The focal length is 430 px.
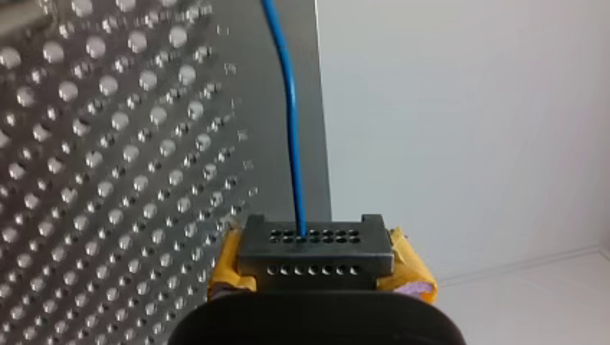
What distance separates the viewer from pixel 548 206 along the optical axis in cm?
120.3

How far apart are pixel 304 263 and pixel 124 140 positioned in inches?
6.61

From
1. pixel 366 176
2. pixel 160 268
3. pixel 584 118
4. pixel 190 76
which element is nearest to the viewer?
pixel 190 76

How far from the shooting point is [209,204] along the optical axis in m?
0.27

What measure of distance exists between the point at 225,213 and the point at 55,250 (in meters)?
0.10

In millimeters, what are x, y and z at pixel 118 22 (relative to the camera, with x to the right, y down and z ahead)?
(-91, -79, 211)

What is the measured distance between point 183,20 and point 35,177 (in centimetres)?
12.1

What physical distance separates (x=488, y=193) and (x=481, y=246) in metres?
0.19

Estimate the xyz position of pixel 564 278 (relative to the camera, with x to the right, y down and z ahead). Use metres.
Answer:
(0.771, 0.280, 1.301)

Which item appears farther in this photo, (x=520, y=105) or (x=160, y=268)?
(x=520, y=105)

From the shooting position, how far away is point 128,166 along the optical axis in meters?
0.25

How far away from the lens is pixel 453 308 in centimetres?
124.4

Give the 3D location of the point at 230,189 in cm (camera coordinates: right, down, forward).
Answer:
(-4.7, 0.3, 26.9)

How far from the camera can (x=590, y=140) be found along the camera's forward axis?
1.11 meters

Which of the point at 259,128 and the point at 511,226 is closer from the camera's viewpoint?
the point at 259,128

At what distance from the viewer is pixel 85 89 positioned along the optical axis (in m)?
0.22

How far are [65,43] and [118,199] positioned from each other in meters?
0.09

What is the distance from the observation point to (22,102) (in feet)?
0.72

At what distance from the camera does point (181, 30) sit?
218 millimetres

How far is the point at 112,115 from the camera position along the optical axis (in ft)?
0.76

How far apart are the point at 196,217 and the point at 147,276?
5.6cm

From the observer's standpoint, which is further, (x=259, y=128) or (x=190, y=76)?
(x=259, y=128)

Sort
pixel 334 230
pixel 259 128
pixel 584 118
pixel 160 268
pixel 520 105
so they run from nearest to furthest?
pixel 334 230
pixel 259 128
pixel 160 268
pixel 520 105
pixel 584 118
